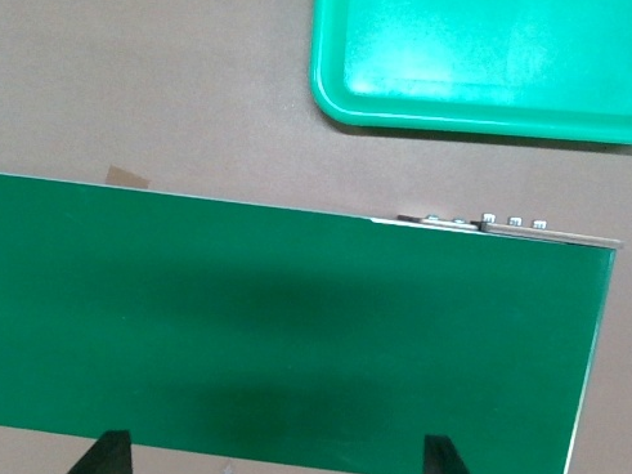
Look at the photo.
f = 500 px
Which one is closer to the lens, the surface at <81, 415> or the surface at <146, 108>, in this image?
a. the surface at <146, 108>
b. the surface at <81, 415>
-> b.
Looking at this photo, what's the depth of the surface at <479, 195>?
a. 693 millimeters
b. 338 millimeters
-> b.
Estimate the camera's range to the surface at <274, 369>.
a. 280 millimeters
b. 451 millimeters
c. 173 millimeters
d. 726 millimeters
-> a.
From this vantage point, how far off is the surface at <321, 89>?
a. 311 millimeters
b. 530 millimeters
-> a.
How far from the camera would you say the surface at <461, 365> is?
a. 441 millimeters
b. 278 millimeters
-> b.
